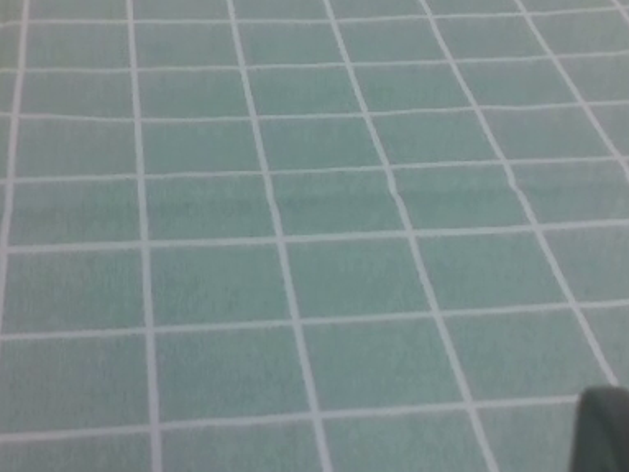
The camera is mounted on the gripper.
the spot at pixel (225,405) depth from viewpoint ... 30cm
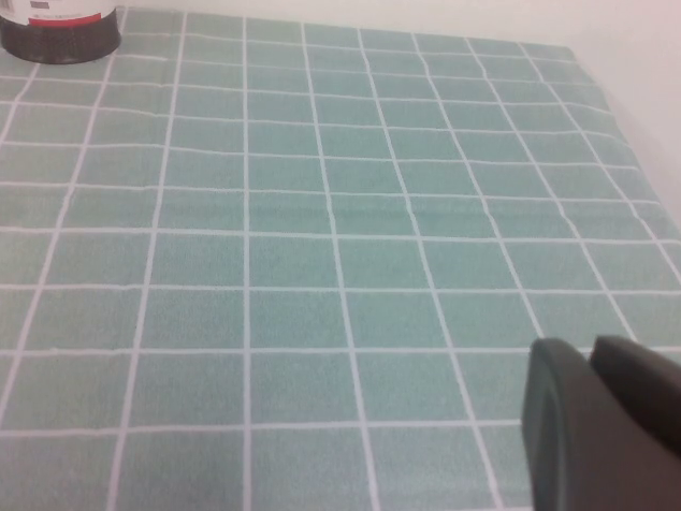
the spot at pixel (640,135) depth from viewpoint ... 65cm
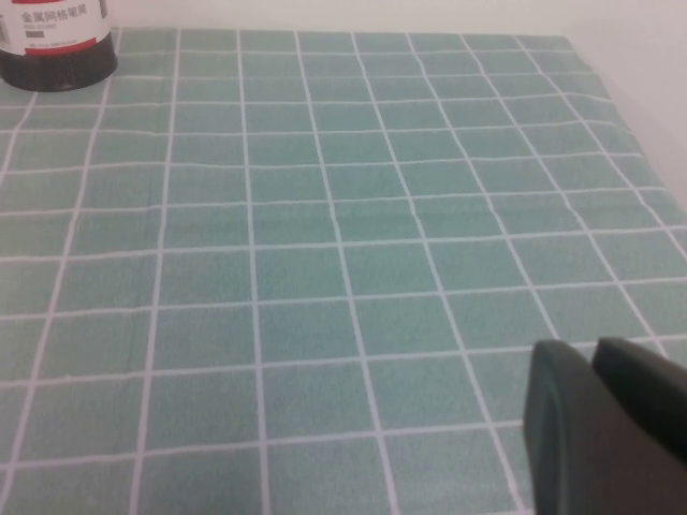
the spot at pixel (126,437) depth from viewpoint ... 26cm
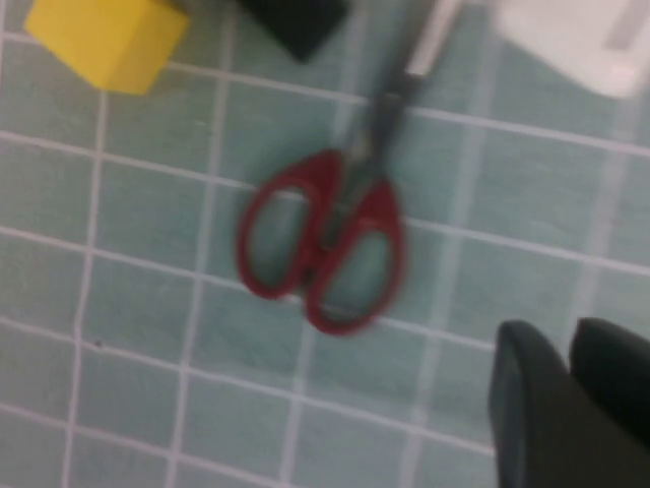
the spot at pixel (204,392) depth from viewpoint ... 26cm
